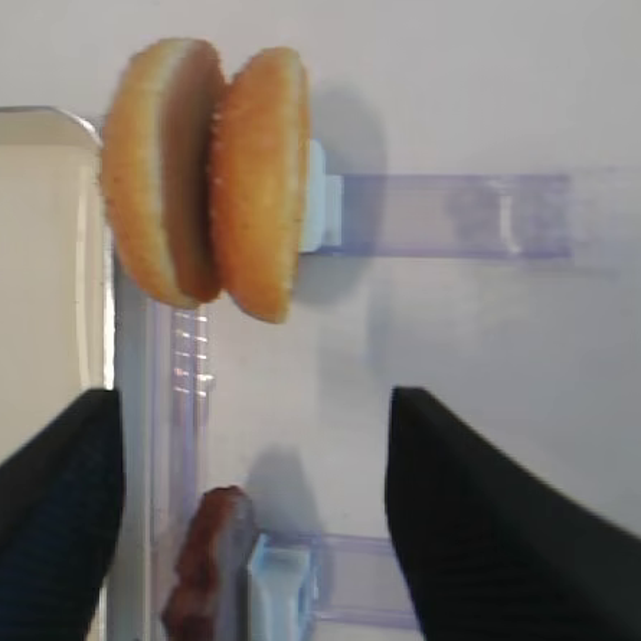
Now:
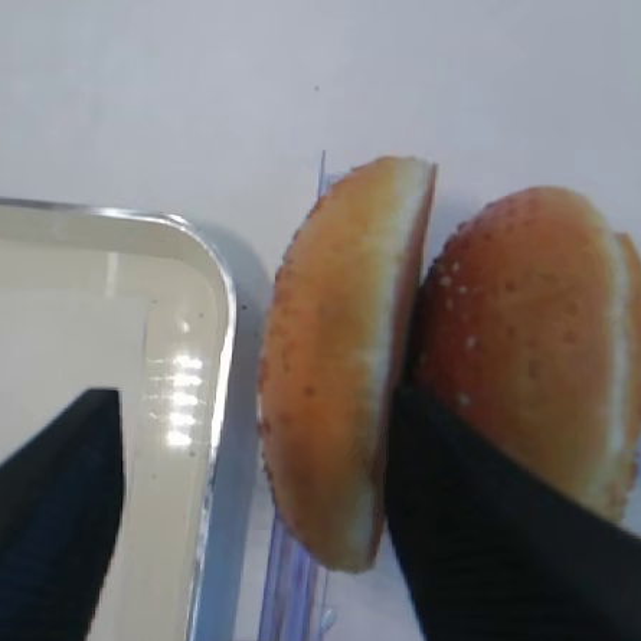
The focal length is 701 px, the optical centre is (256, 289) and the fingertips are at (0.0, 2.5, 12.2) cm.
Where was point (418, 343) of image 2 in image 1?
[205, 152]
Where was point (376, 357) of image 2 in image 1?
[151, 153]
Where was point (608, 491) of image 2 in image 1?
[293, 215]
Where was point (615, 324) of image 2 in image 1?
[286, 118]
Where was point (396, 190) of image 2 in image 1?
[163, 54]
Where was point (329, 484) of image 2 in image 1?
[139, 235]
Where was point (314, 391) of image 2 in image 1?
[121, 179]
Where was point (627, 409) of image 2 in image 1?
[296, 166]
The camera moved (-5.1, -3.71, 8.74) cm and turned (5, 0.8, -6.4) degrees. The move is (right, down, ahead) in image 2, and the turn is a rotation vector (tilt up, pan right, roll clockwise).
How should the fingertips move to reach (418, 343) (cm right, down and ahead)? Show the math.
Same point in image 1: (205, 152)
Lens distortion: small
Without the rotation = (205, 152) rotated by (-5, -0.8, 6.4) degrees = (208, 209)
Parallax in x = 208 - 418 = -210 px
Pixels from centre = 208 - 256 = -48 px
Depth = (focal length · move right - pixels from centre · move ahead) / parallax = (701 · (-5.1) - (-48) · 8.74) / (-210) = (-3575.1 - (-419.52)) / (-210) = -3155.58 / (-210) = 15.0 cm
Right of the camera = (x - centre x) · depth / focal length = (418 - 256) · 15.0 / 701 = 3.5 cm
Down from the camera = (y - centre y) · depth / focal length = (343 - 289) · 15.0 / 701 = 1.2 cm
Offset = (right, down, depth) - fingertips = (3.5, 1.2, 15.0) - (0.0, 2.5, 12.2) = (3.5, -1.3, 2.8) cm
Between the fingers? no
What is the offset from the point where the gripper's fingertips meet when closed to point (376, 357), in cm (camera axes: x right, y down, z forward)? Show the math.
Same point in image 1: (151, 153)
Lens distortion: small
Without the rotation = (151, 153) rotated by (-5, -0.8, 6.4) degrees = (155, 204)
Parallax in x = 155 - 376 = -221 px
Pixels from centre = 155 - 256 = -101 px
Depth = (focal length · move right - pixels from centre · move ahead) / parallax = (701 · (-5.1) - (-101) · 8.74) / (-221) = (-3575.1 - (-882.74)) / (-221) = -2692.36 / (-221) = 12.2 cm
Right of the camera = (x - centre x) · depth / focal length = (376 - 256) · 12.2 / 701 = 2.1 cm
Down from the camera = (y - centre y) · depth / focal length = (357 - 289) · 12.2 / 701 = 1.2 cm
Offset = (right, down, depth) - fingertips = (2.1, 1.2, 12.2) - (0.0, 2.5, 12.2) = (2.1, -1.3, 0.0) cm
Between the fingers? maybe
